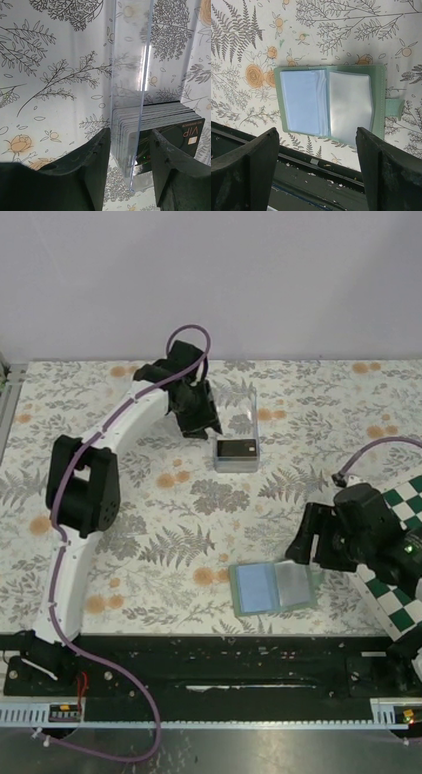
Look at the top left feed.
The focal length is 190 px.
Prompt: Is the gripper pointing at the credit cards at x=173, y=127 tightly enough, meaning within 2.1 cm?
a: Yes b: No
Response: b

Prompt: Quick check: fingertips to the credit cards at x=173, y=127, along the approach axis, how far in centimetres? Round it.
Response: 2 cm

